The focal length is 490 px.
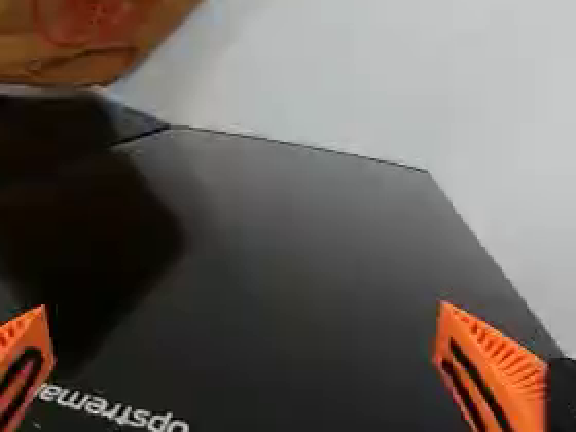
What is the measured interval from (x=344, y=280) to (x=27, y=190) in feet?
0.94

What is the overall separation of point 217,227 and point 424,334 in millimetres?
188

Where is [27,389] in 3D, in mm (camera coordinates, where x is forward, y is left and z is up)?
(159, 87, -59)

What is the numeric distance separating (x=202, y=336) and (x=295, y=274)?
11.0 cm

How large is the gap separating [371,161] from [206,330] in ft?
2.19

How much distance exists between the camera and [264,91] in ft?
2.93

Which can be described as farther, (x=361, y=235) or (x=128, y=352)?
(x=361, y=235)

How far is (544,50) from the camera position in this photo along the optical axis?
82.6cm

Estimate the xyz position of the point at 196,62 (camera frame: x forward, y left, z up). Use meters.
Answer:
(0.894, 0.168, 0.281)

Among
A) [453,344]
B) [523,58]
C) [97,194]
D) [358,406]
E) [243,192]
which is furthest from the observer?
[523,58]

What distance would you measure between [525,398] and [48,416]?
159 mm

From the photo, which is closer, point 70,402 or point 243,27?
point 70,402

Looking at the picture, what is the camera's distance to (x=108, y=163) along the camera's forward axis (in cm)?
55.7

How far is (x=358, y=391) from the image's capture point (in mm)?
231

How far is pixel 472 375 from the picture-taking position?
159mm

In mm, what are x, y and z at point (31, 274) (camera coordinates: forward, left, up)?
(274, 148, -35)

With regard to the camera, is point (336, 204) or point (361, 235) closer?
point (361, 235)

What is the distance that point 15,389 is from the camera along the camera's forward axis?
15.1 cm

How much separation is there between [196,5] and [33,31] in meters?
0.29

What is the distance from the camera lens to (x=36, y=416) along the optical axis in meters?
0.17

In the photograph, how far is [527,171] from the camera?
0.88 m

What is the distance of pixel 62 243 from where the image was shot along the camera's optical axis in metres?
0.32

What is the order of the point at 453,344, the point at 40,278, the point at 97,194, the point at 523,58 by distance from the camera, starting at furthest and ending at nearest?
1. the point at 523,58
2. the point at 97,194
3. the point at 40,278
4. the point at 453,344
